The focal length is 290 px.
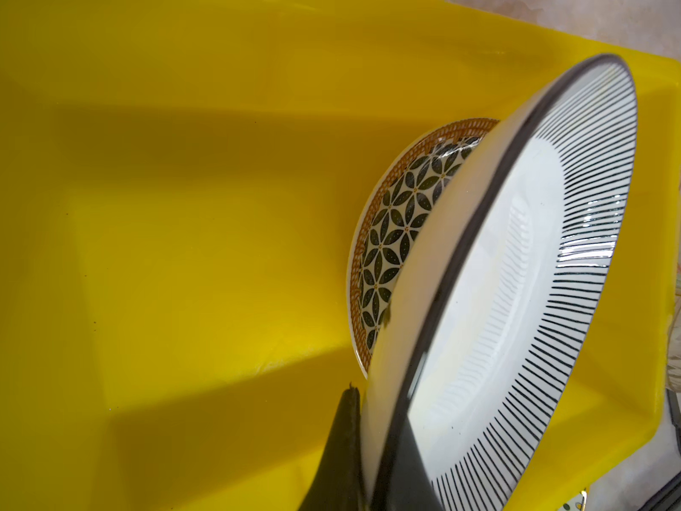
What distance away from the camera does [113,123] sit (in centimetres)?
14.9

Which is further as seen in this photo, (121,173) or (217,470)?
(217,470)

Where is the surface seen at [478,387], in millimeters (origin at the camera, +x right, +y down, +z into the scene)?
(85, 75, 171)

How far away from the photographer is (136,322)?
166 mm

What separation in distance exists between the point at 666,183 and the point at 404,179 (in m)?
0.188

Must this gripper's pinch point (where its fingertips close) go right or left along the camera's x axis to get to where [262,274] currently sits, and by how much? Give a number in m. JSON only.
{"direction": "left", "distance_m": 0.055}

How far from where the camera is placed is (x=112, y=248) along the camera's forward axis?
0.157 m

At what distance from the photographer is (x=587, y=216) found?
15.3 cm

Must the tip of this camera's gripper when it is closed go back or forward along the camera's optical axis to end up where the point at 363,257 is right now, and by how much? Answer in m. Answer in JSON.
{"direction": "forward", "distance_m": 0.064}

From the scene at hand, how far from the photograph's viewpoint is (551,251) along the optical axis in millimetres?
165

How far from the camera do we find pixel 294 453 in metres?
0.205

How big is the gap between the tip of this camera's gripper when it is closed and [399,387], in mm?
39

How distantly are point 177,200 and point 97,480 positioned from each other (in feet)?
0.435

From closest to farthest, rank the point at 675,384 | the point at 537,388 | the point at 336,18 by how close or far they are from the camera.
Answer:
the point at 336,18
the point at 537,388
the point at 675,384

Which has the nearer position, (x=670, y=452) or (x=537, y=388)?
(x=537, y=388)

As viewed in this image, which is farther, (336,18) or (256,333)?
(256,333)

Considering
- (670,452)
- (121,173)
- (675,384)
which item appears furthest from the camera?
(670,452)

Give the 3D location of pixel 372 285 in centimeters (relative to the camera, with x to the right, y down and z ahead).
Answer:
(1.8, 1.5, 15.4)

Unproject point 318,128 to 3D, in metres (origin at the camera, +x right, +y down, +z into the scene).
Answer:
(-0.013, -0.075, 0.181)

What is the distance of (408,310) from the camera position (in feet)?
0.215

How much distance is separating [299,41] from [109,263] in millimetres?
138

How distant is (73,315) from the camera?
15.1cm

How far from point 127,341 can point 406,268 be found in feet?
0.538

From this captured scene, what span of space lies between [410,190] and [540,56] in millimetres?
92

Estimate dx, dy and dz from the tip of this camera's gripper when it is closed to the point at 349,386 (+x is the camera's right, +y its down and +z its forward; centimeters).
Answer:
(-0.1, 4.1, 11.7)

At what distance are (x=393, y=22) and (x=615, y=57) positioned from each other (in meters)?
0.074

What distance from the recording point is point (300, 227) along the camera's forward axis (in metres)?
0.187
